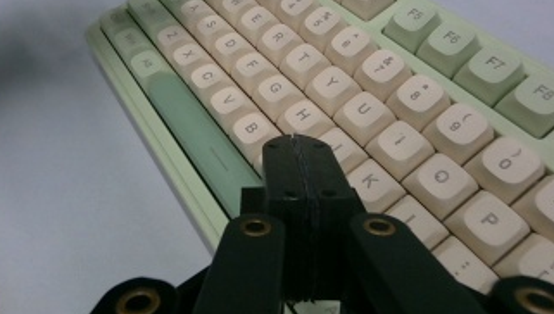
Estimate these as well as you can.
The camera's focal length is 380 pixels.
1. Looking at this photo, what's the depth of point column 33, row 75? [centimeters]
~23.2 cm.
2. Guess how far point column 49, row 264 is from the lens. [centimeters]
~16.7 cm.
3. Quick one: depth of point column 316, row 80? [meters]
~0.161 m.
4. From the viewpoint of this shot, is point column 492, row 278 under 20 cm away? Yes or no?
Yes.
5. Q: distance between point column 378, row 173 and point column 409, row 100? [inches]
~1.3 in.
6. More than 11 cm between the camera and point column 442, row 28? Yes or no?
Yes.
